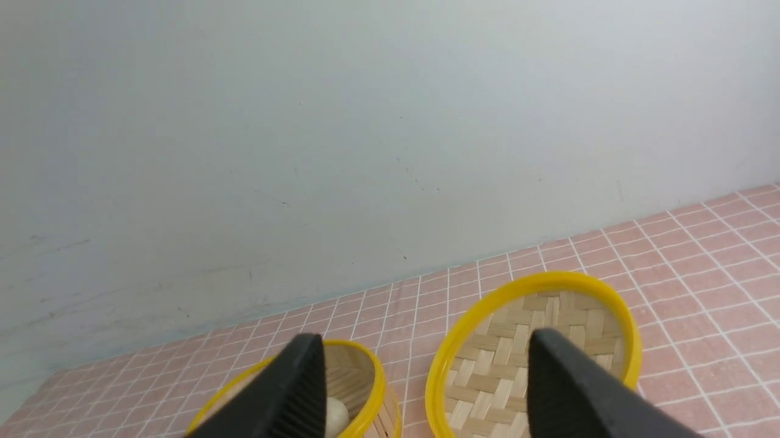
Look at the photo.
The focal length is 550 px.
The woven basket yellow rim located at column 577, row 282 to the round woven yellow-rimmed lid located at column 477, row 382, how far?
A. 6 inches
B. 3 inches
A
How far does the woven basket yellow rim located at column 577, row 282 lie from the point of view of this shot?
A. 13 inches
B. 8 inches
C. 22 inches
C
